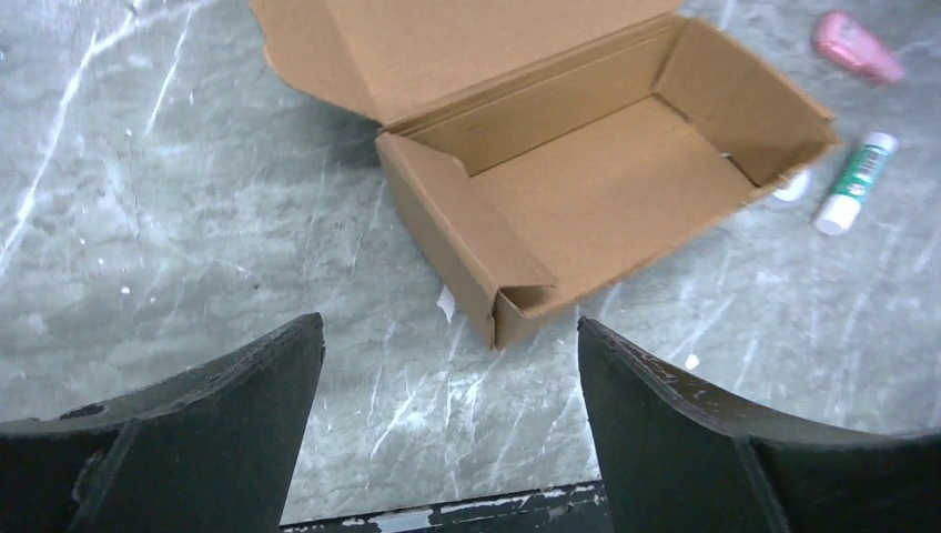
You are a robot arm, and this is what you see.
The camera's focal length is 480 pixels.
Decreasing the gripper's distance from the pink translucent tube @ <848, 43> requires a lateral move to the right.
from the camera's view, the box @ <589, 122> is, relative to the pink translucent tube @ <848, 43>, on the left.
